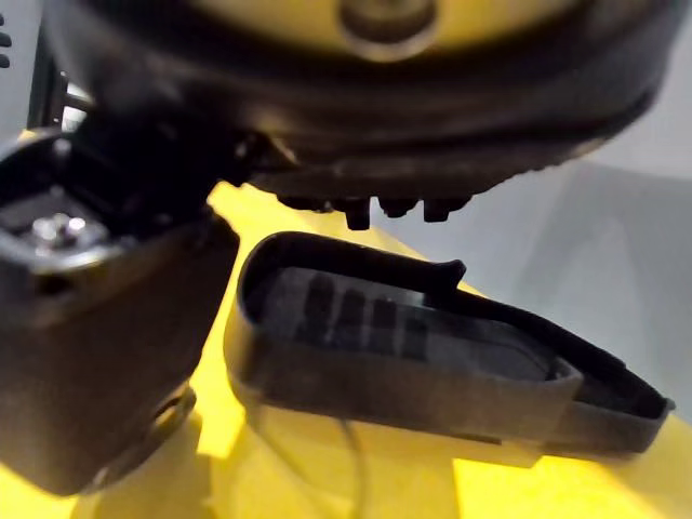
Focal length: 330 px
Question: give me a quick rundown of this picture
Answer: A close-up, partly blurry view of dark gripper-like hardware near an open black part with thin walls, over a bright yellow surface with pale grey behind it.

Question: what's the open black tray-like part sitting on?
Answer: a yellow surface

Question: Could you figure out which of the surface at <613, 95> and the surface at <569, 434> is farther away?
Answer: the surface at <569, 434>

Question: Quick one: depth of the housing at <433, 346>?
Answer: 184 mm

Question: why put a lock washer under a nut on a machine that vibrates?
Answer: It helps keep the nut from working loose.

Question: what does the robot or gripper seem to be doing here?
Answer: probably handling a black part

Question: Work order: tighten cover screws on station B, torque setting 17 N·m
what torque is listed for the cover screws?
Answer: The listed torque is 17 N·m.

